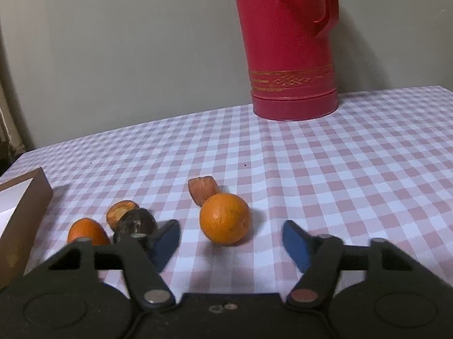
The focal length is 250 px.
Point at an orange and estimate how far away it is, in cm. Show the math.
Pixel: (225, 214)
Edge pixels: (199, 218), (250, 218)
Apparent span = 250 - 199 = 51 px
True span ≈ 3.6 cm
Depth = focal length * true span / apparent span = 250 * 3.6 / 51 = 17.6 cm
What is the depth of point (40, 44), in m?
0.441
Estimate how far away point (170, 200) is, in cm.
24.3
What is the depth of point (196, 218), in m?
0.213
